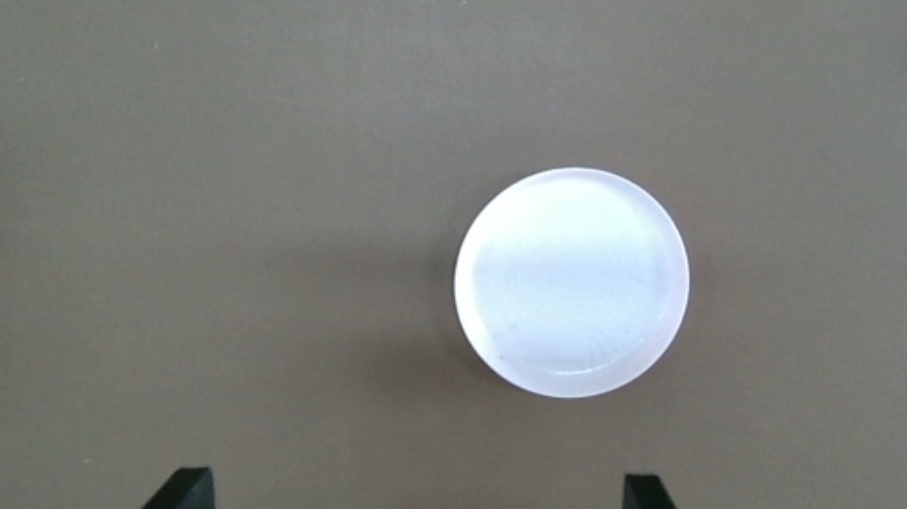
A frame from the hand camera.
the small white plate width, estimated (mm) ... 184
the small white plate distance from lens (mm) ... 563
